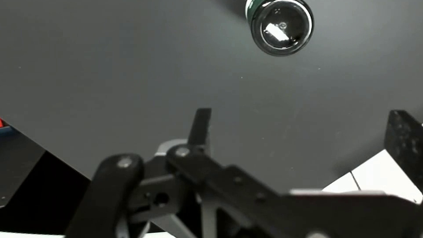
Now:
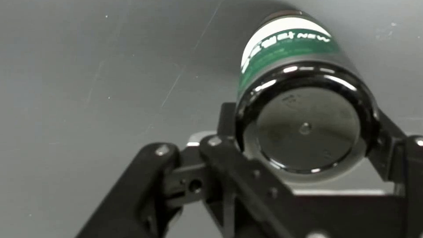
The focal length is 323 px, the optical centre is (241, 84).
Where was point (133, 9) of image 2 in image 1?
out of view
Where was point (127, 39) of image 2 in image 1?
out of view
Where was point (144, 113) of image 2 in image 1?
[148, 13]
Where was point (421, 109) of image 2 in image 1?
[309, 63]
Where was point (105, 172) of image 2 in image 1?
[99, 48]
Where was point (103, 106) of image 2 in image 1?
[121, 0]
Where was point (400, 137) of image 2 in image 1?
on the gripper
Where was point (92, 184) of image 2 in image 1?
[85, 55]
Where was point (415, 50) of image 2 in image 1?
[315, 27]
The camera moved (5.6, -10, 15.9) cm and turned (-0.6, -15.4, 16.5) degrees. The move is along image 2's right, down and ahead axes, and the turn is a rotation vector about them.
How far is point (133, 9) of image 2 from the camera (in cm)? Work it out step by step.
Match in image 1: out of view, so can't triangulate
Depth ≈ 24.0 cm
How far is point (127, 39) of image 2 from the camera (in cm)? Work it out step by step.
Match in image 1: out of view, so can't triangulate
Depth ≈ 25.0 cm
